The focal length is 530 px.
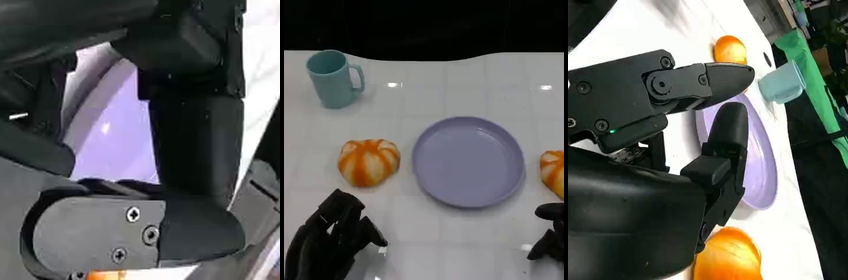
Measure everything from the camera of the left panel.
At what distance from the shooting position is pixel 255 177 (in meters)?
1.055

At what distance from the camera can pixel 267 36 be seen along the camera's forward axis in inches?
20.50

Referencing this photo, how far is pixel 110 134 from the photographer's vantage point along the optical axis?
33.2 centimetres

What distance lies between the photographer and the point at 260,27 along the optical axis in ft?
1.615
